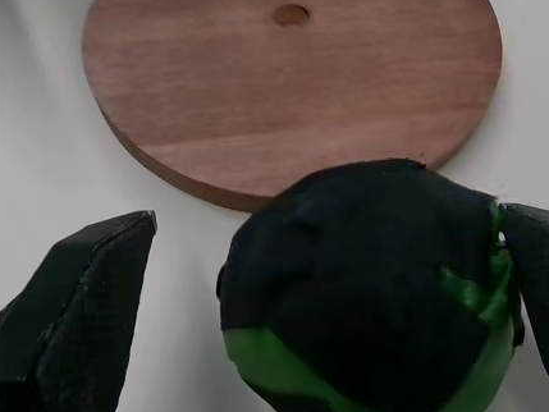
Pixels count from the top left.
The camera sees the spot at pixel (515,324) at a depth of 4 in.
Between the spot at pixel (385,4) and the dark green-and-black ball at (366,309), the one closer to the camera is the dark green-and-black ball at (366,309).
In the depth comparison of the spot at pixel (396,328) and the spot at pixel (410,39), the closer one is the spot at pixel (396,328).
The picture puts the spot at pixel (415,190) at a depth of 3 in.
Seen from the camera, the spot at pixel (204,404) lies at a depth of 4 in.
